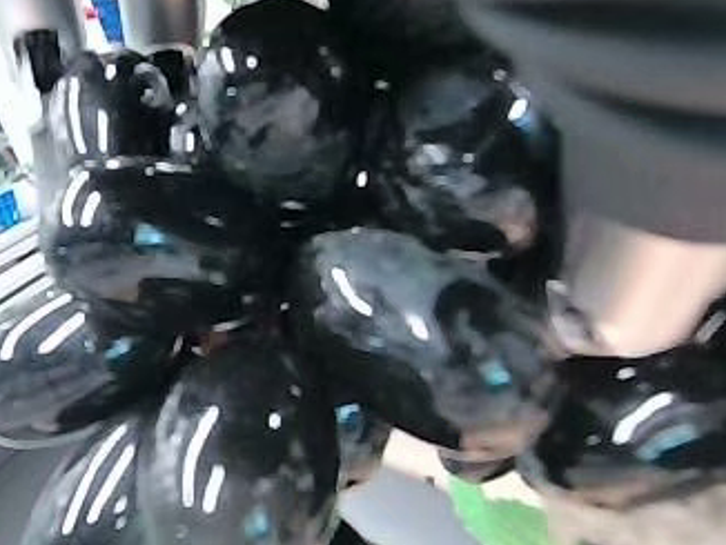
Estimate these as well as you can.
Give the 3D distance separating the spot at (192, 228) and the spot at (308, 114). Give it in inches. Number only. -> 0.8
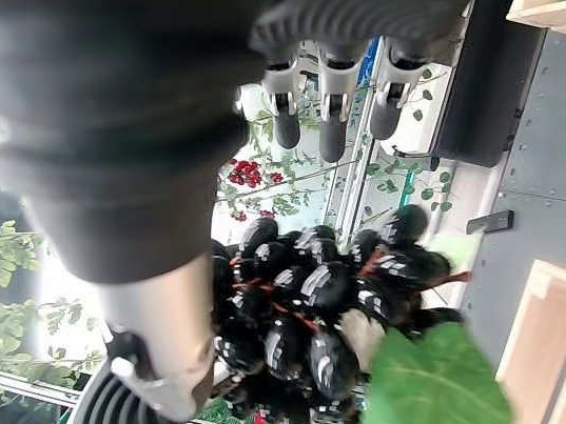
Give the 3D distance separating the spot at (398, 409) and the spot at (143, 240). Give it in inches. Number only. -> 5.2
